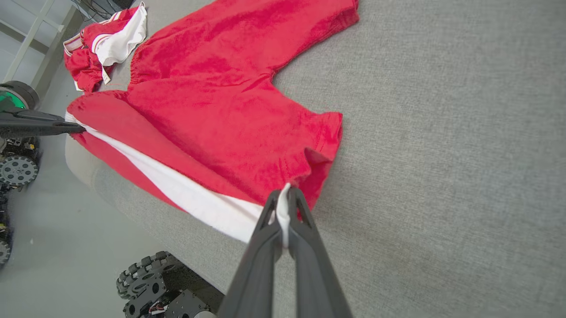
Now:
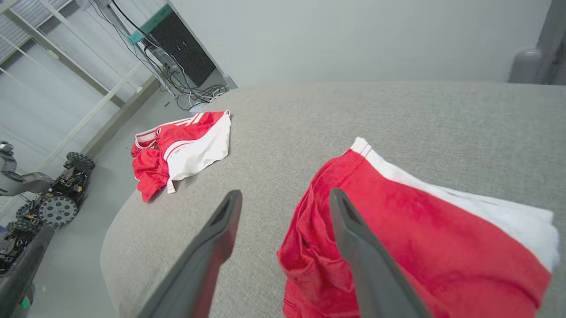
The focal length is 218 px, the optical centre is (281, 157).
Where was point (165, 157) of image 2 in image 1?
[93, 49]
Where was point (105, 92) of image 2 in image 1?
[22, 37]
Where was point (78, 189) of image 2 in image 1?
[31, 147]
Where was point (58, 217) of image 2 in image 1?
[20, 177]
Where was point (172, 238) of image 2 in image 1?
hidden
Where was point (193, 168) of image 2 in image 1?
[120, 55]
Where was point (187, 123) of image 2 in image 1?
[108, 21]
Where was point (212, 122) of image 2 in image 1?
[130, 16]
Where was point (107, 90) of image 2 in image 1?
[24, 34]
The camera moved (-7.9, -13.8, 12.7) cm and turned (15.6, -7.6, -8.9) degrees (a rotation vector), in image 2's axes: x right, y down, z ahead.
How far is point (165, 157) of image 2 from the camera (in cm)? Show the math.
Match in image 1: (93, 49)
Lens distortion: too large to triangulate
Estimated depth ≈ 36.9 cm
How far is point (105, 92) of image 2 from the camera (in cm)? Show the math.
Match in image 1: (22, 37)
Lens distortion: too large to triangulate
Estimated depth ≈ 190.9 cm
